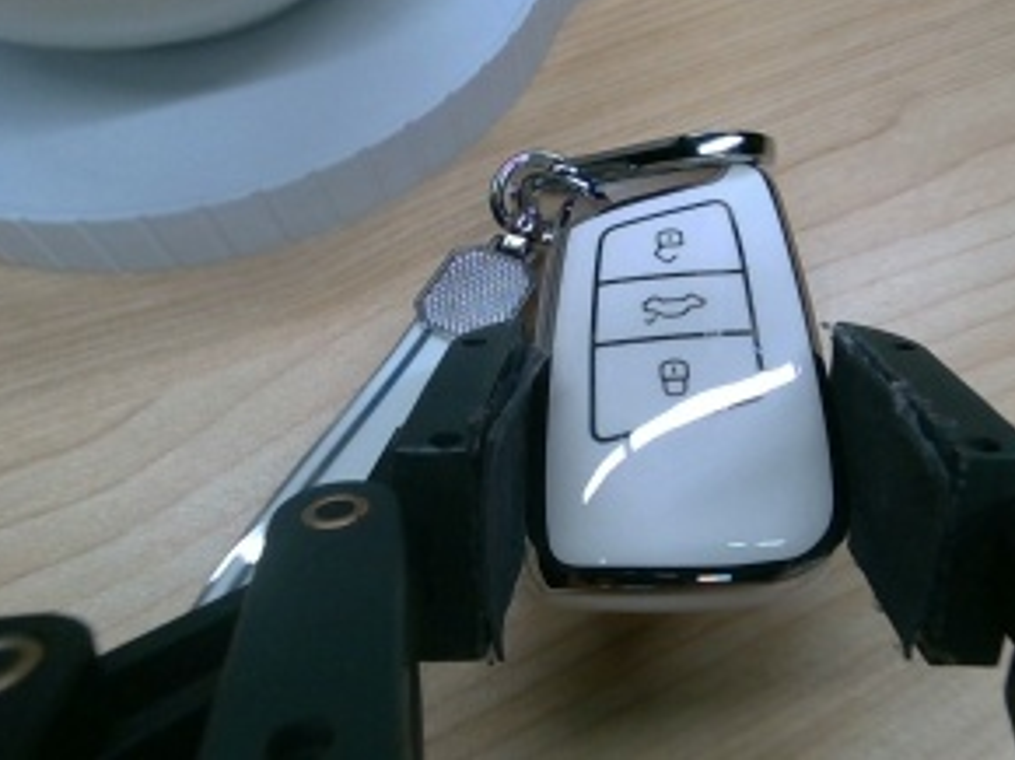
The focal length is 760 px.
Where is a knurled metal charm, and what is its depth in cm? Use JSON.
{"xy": [467, 292], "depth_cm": 12.4}
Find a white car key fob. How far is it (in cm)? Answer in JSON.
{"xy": [687, 397], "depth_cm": 8.5}
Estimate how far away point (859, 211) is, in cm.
15.1
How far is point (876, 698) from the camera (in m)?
0.110
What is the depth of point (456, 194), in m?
0.152
